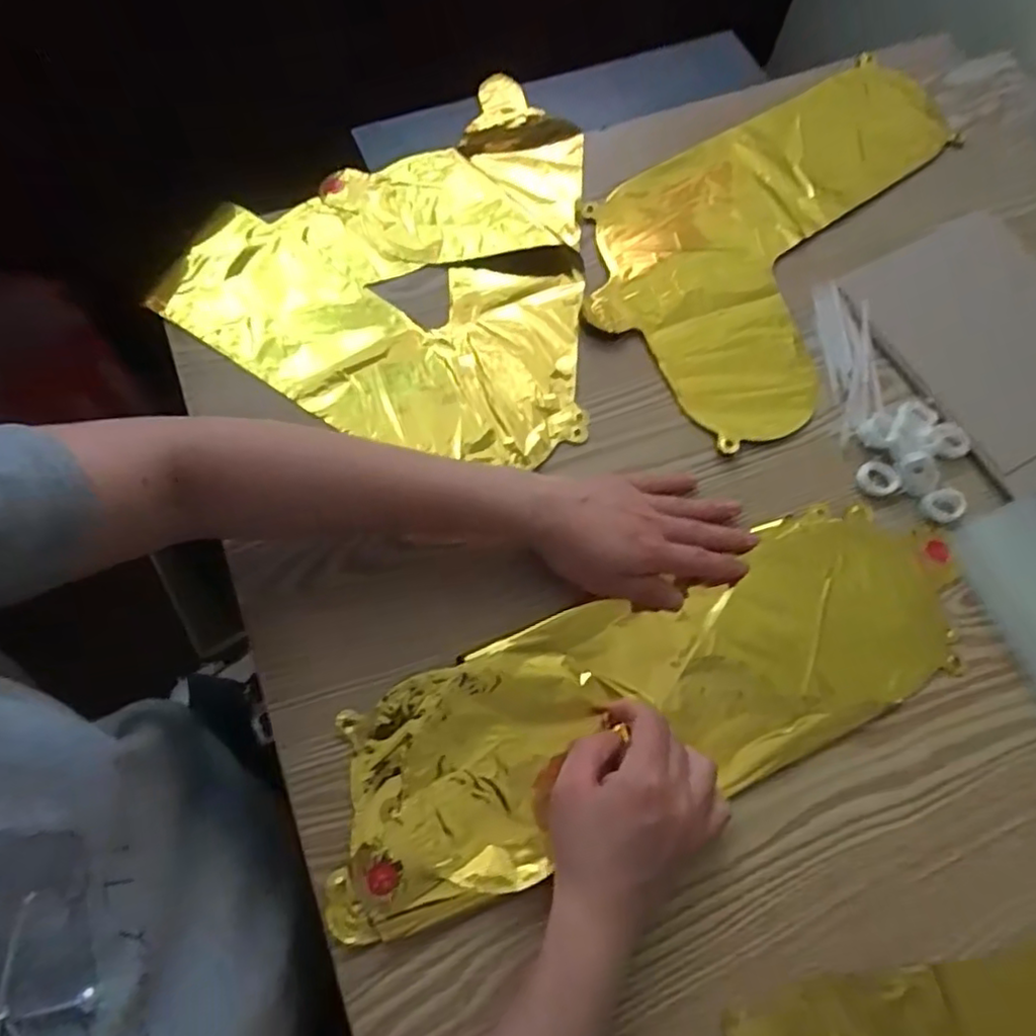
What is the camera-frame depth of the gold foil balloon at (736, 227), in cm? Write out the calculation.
Opposite edges: (923, 88), (655, 364)
Physical span across the view ≈ 31.4 cm
Span in the image = √((923 - 655)² + (364 - 88)²) = 385 px
Focal length ≈ 660 px
Depth = focal length × physical span / span in the image = 660 × 31.4 / 385 = 53.8 cm
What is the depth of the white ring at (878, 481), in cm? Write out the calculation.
Opposite edges: (855, 479), (901, 479)
Physical span across the view ≈ 3.2 cm
Span in the image = 901 - 855 = 46 px
Depth = focal length × physical span / span in the image = 660 × 3.2 / 46 = 45.9 cm
